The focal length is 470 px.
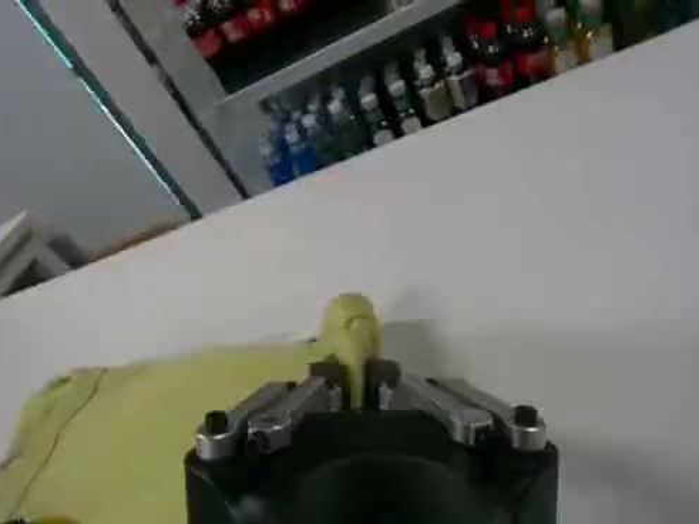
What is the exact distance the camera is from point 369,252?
1.139ft

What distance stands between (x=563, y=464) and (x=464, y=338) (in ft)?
0.267

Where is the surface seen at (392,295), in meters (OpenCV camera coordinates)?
(0.028, 0.022, 0.304)

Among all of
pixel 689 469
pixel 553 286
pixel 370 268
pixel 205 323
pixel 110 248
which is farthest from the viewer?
pixel 110 248

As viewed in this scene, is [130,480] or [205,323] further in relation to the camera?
[205,323]

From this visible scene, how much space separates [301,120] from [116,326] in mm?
943

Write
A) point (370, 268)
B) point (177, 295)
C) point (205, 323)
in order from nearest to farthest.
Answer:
point (370, 268)
point (205, 323)
point (177, 295)

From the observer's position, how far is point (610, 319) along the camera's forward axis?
22.3cm

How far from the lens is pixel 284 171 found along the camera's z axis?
4.074 feet

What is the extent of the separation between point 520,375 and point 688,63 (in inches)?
10.63

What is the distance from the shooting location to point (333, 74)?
1219 millimetres

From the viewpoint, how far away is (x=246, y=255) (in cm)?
43.1

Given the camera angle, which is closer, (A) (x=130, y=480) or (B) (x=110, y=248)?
(A) (x=130, y=480)

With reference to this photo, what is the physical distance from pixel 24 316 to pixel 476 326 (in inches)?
23.25

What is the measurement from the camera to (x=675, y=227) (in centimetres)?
24.2

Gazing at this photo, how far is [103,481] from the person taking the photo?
0.288m

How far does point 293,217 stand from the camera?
0.440m

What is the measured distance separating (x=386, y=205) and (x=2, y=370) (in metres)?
0.464

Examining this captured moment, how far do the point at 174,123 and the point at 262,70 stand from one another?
0.888m

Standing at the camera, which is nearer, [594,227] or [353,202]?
[594,227]

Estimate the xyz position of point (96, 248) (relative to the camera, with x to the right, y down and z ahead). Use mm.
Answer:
(-1287, -69, 2326)

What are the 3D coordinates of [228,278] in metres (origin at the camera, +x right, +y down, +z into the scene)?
(-0.109, 0.015, 0.417)

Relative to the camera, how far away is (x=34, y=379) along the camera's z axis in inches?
17.74
